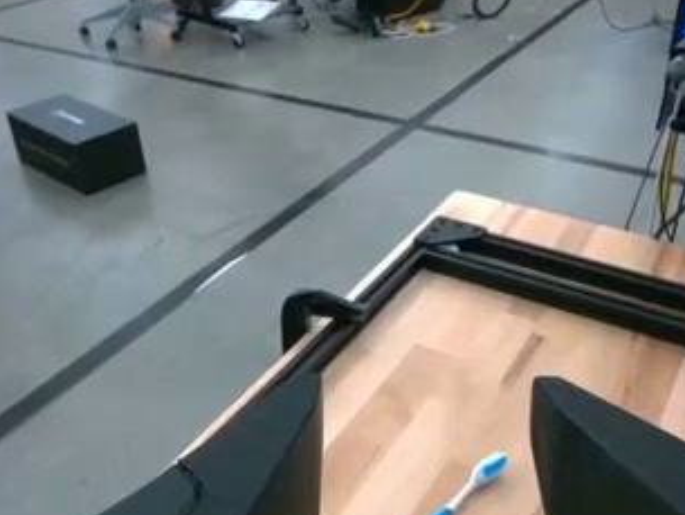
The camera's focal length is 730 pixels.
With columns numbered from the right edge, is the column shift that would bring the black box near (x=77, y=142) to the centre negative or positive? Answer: Negative.
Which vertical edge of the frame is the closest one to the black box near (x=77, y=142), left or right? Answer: Left.
